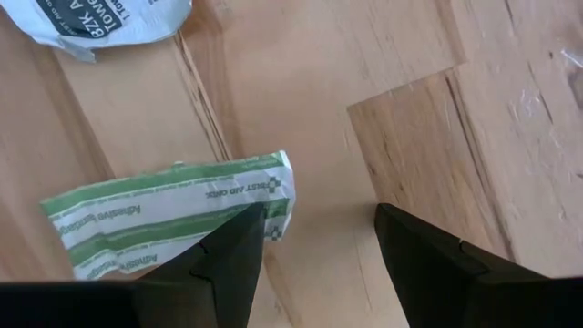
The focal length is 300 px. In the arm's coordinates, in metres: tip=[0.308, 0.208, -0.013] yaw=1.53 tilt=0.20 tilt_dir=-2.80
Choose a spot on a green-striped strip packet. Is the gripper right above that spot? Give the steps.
Green-striped strip packet: pixel (174, 214)
Spot straight below the gripper: (325, 213)
Gap right in the image ≈ -0.053 m
Gap up in the image ≈ 0.002 m
Image right, in the arm's axes = (cos(yaw), sin(yaw)) = (cos(1.53), sin(1.53)) = (0.041, 0.999)
Image up, in the arm's axes = (-sin(yaw), cos(yaw)) = (-0.999, 0.041)
Move = gap right × image right + gap up × image up = -0.053 × (0.041, 0.999) + 0.002 × (-0.999, 0.041) = (-0.004, -0.053) m
Target = tip + move = (0.308, 0.208) + (-0.004, -0.053) = (0.304, 0.155) m
Distance to move = √((-0.004)² + (-0.053)²) = 0.053 m
Lined up (within 0.02 m)? 0.053 ≥ 0.02, so no
